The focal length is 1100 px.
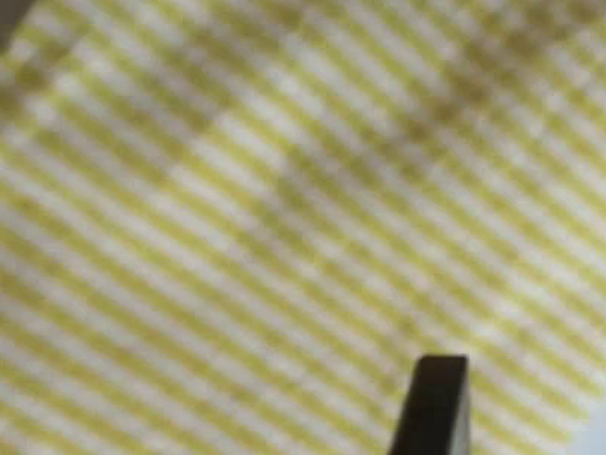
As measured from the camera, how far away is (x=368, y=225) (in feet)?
1.057

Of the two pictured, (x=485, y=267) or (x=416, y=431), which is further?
(x=485, y=267)

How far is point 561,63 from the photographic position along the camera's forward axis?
0.976 feet

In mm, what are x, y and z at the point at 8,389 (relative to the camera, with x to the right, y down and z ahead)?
(-81, 47, 337)

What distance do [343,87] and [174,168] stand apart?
0.052 metres

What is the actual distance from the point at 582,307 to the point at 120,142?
136 millimetres

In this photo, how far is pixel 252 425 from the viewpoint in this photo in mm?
334

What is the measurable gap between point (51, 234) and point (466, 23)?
5.02 inches

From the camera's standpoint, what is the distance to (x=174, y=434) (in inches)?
13.27

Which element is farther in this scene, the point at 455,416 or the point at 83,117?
the point at 83,117

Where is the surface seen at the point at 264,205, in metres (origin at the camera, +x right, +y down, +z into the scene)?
(-0.010, -0.006, 0.323)

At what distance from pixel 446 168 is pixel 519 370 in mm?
62

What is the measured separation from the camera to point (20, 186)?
0.320 m

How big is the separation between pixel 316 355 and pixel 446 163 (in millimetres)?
68

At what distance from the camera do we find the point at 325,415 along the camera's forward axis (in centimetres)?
32.8

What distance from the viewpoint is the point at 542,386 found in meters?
0.314

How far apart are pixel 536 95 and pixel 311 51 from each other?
0.063m

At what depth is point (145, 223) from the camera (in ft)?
1.064

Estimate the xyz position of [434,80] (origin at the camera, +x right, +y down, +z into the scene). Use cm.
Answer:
(3.7, -4.2, 31.2)

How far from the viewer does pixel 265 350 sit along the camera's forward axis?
1.079 ft

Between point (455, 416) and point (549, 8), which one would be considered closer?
point (455, 416)
